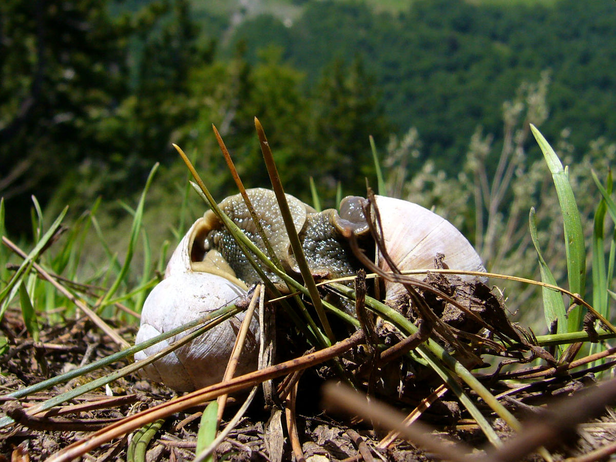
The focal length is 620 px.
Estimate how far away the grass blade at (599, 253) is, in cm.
19.0
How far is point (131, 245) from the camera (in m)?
0.210
